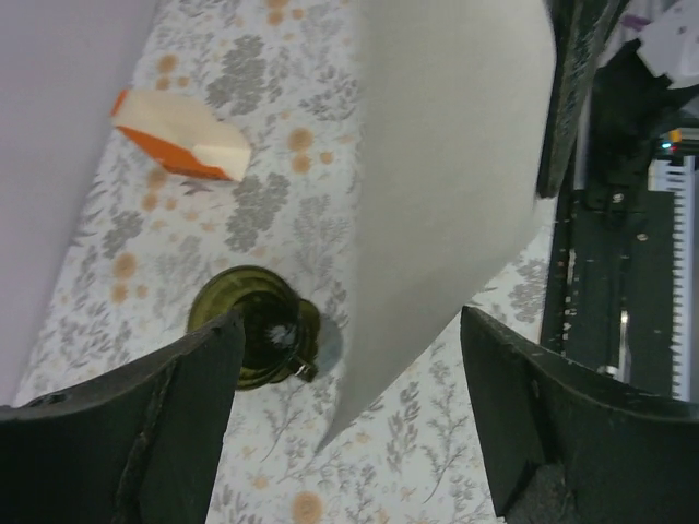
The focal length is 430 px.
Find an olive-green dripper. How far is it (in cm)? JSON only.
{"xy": [280, 321], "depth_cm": 43.2}
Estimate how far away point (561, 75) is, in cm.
9.6
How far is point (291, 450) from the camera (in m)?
0.527
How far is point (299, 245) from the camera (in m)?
0.594
